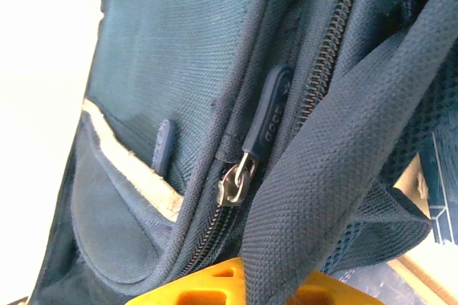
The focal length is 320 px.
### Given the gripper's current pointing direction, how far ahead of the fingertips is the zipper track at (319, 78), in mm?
around 21 millimeters

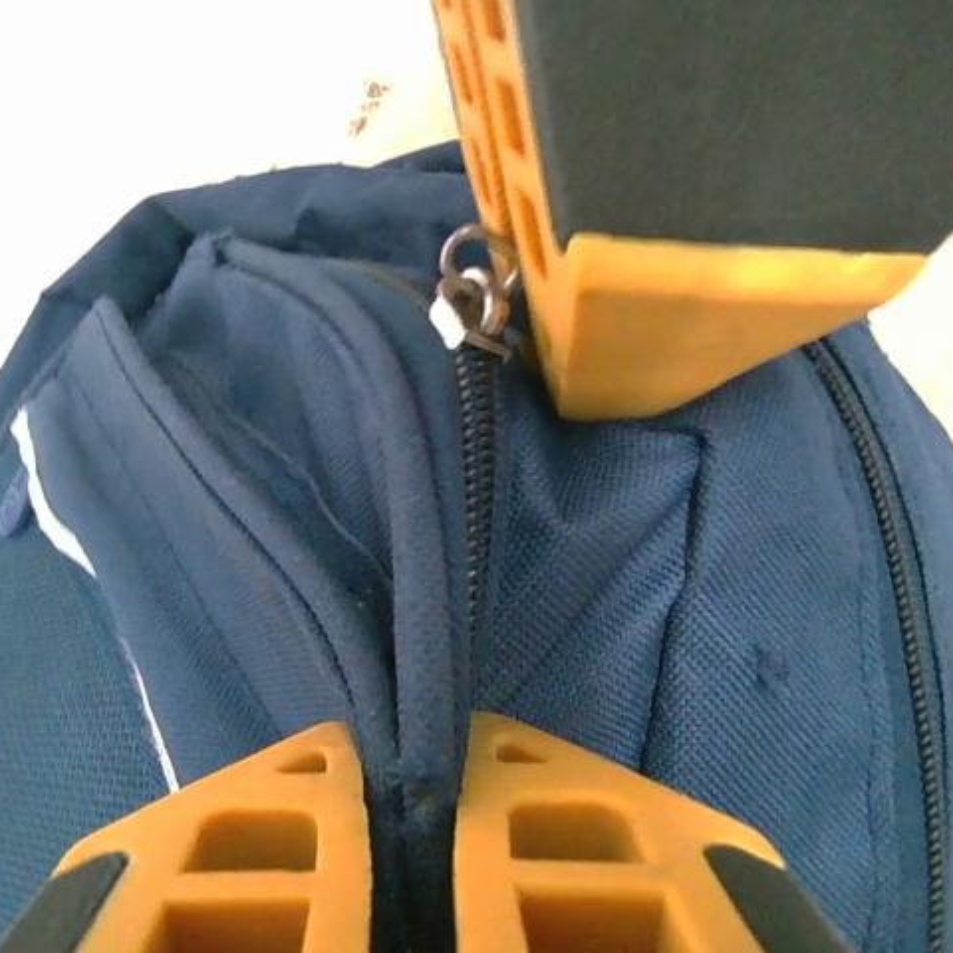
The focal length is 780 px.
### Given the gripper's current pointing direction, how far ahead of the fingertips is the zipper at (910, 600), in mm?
around 20 millimeters

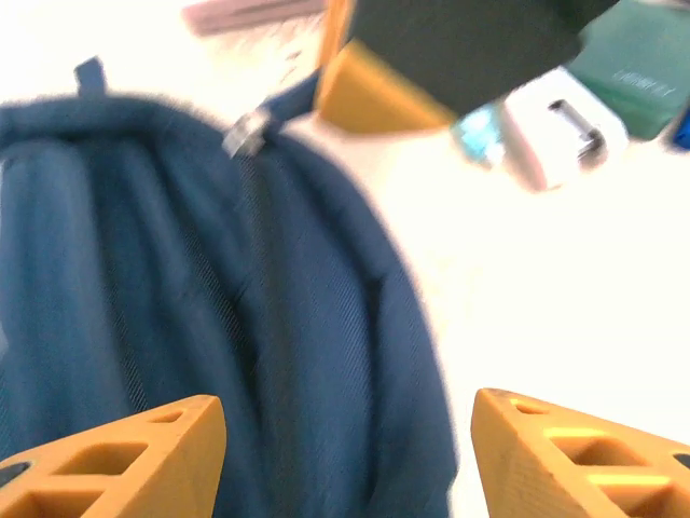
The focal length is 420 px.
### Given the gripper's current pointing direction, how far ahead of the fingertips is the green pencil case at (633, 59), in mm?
around 182 millimeters

